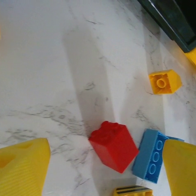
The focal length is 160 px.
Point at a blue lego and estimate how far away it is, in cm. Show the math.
Pixel: (151, 156)
Endpoints: (143, 179), (159, 131)
Span in the image = sqrt((159 - 143)**2 + (179 - 131)**2) = 51 px
Real span ~ 6.3 cm
Distance from the camera = focal length * real span / span in the image = 160 * 6.3 / 51 = 19.8 cm
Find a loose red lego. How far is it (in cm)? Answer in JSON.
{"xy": [113, 144], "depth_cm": 15.3}
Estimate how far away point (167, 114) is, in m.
0.267
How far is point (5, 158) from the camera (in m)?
0.072
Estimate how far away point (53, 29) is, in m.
0.149
